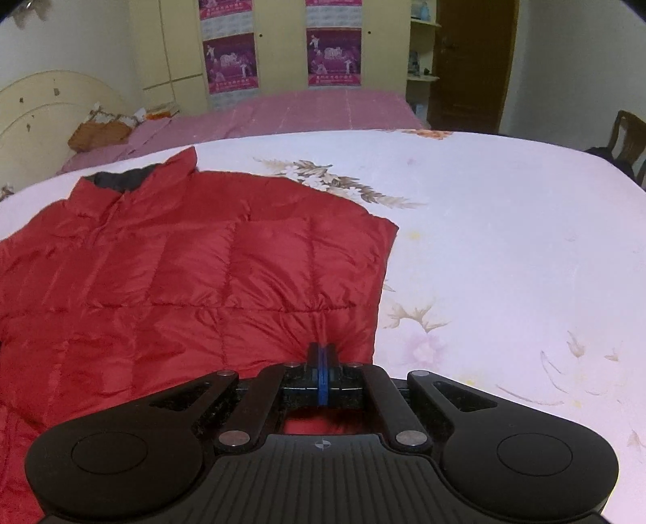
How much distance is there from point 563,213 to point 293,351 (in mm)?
326

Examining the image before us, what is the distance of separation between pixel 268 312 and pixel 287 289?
0.02 m

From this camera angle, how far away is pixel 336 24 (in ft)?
5.02

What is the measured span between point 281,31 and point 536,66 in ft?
7.44

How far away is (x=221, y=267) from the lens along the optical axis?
0.20 m

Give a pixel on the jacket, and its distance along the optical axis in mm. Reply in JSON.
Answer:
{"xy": [182, 274], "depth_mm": 194}

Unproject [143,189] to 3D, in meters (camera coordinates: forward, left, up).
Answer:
(0.272, 0.194, 0.095)

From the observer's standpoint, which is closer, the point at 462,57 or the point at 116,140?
the point at 116,140

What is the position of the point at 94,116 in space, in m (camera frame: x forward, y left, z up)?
(1.210, 1.374, 0.968)

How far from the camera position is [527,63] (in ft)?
5.97

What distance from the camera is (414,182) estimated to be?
293mm

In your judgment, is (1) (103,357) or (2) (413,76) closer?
(1) (103,357)

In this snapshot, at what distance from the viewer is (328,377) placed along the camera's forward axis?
0.10 metres

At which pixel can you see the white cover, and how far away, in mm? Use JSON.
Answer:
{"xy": [505, 242], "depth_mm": 225}

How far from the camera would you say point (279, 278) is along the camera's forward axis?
0.19 meters

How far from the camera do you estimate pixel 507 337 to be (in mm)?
163

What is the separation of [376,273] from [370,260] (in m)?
0.01

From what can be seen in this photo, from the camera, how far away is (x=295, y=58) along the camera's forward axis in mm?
1718

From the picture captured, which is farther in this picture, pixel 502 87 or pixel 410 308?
pixel 502 87
